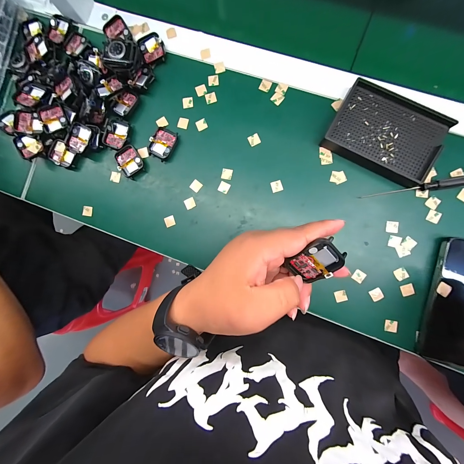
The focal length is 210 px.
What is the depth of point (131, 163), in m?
0.323
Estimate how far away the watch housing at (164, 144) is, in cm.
32.4
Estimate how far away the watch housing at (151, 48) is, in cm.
32.6
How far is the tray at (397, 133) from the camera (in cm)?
28.4
